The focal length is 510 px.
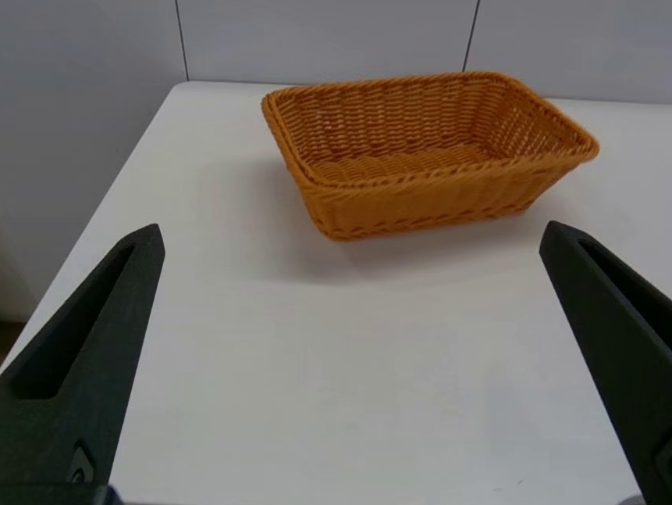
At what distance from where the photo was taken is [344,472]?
12.81 inches

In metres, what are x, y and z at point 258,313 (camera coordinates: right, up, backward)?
(-0.065, -0.051, -0.420)

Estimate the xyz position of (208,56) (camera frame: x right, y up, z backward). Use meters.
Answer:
(-0.185, 0.282, -0.724)

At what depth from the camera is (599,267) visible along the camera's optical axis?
0.341 feet

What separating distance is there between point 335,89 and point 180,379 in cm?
35.3

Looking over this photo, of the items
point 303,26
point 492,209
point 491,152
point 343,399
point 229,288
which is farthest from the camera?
point 303,26

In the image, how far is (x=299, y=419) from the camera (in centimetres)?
35.0

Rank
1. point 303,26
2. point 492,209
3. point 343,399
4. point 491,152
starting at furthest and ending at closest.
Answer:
1. point 303,26
2. point 491,152
3. point 492,209
4. point 343,399

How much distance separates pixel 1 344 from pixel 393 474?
1.28 metres

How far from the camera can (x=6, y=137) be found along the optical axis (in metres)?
0.83

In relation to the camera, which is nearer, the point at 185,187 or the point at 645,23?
the point at 185,187

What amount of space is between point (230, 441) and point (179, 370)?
0.232 feet

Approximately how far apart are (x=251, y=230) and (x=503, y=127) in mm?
325

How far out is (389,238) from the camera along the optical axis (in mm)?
504

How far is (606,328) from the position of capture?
0.10 meters

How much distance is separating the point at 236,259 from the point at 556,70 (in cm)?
57.9

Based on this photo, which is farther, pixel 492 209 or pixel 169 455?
pixel 492 209

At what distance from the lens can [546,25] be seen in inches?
27.72

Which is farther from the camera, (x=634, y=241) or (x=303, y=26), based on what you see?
(x=303, y=26)

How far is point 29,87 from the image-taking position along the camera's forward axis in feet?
2.51

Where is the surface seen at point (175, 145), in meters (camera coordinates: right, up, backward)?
(-0.195, 0.130, -0.606)

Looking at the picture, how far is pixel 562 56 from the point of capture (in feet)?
2.42

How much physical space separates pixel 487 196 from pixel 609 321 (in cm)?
40.3
